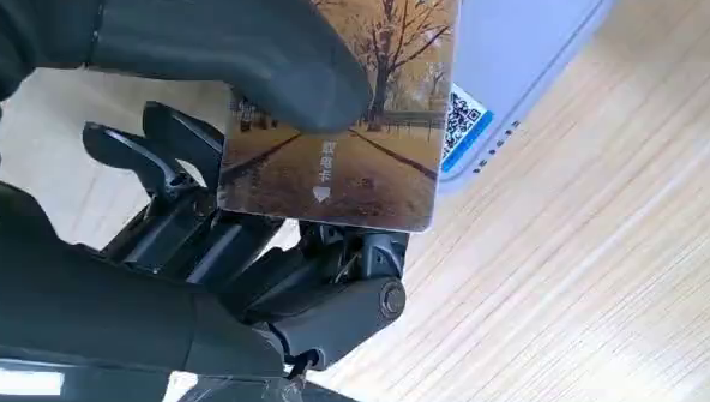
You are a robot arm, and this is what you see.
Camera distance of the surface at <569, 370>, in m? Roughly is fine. 0.26 meters
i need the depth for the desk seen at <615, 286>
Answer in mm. 231 millimeters
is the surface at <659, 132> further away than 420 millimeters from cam No
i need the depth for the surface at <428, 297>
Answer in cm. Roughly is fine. 22 centimeters
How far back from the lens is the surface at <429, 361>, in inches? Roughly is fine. 9 inches
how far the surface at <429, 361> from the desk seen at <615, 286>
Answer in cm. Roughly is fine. 9 centimeters
